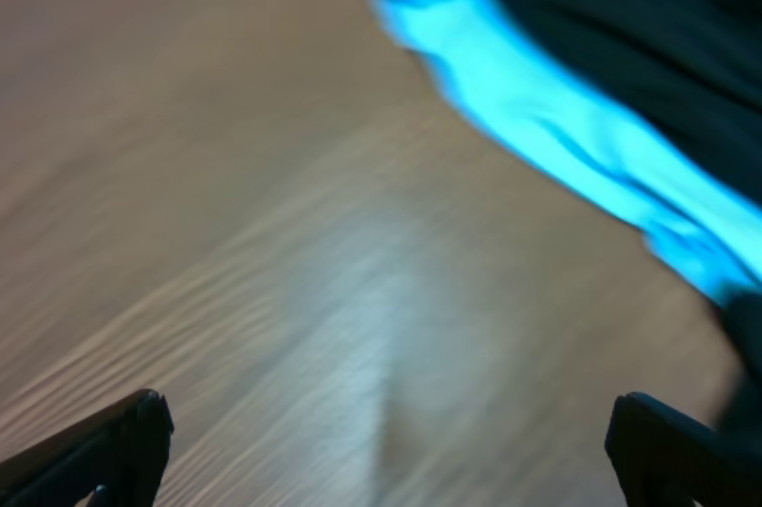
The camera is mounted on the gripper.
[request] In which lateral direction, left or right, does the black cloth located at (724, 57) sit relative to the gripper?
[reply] Easy: right.
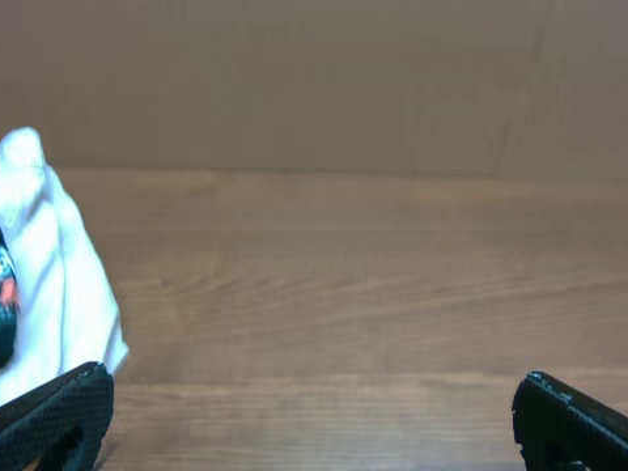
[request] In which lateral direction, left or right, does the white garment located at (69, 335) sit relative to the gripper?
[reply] Easy: left.
